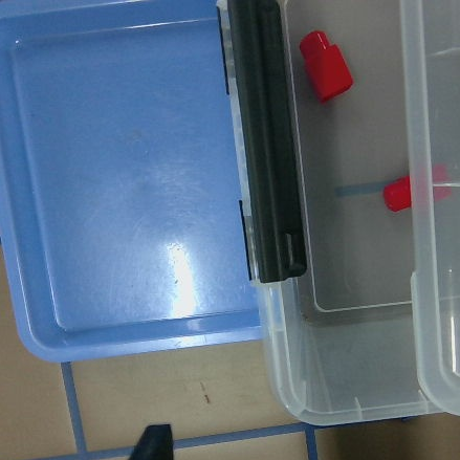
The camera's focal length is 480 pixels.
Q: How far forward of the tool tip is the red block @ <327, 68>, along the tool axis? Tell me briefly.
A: 29.2 centimetres.
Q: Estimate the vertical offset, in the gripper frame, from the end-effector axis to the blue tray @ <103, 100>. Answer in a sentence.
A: Go 17.1 centimetres up.
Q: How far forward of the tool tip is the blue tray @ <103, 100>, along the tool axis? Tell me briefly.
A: 32.1 centimetres.
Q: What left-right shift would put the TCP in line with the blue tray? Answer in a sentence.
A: It comes to 18.8 centimetres left.
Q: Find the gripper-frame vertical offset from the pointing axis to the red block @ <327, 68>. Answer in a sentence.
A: Move the gripper 19.2 centimetres up.
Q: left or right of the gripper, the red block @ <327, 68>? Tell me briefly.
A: Right, as far as I can tell.
